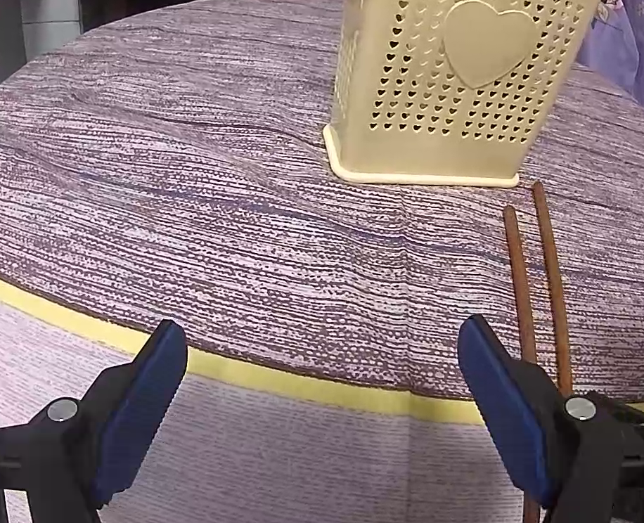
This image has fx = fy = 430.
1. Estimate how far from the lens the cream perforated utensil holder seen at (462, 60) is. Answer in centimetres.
19.5
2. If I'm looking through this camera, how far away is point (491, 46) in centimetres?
18.8
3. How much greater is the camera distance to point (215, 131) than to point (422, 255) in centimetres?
4.6
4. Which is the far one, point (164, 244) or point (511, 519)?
point (164, 244)
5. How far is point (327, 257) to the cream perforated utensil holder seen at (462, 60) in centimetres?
12.2
